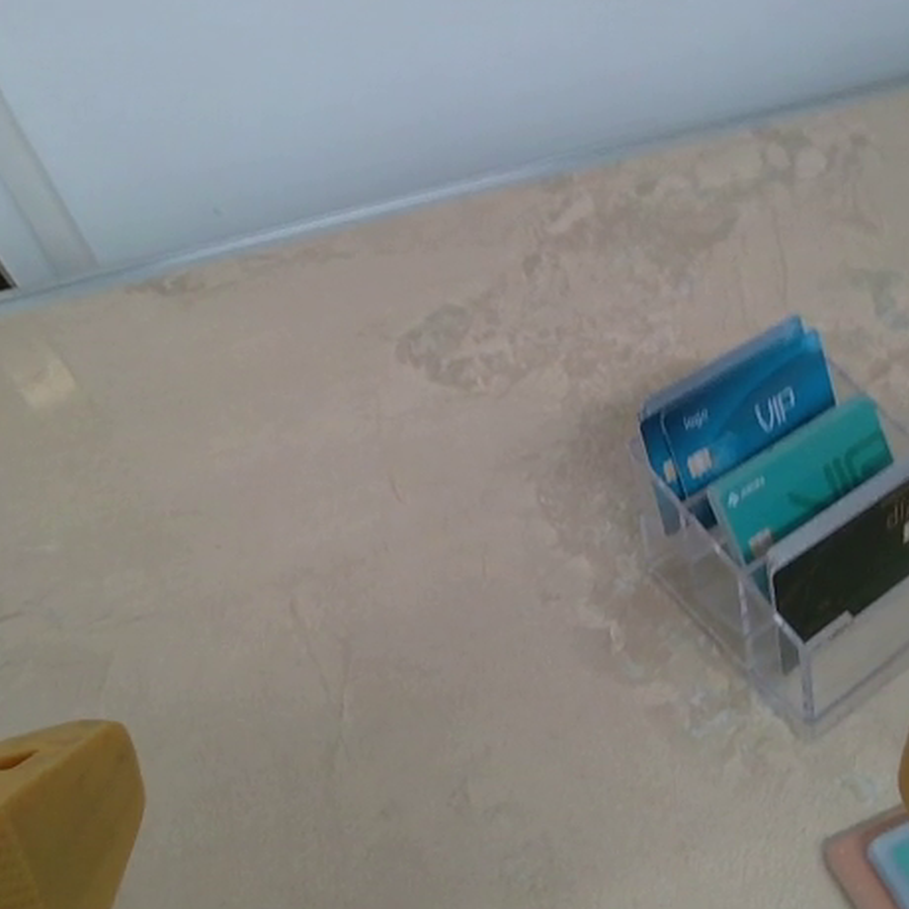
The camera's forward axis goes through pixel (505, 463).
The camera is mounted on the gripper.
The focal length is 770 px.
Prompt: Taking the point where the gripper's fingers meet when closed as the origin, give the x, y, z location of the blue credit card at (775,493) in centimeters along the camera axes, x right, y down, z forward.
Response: (10.5, -2.3, 20.7)

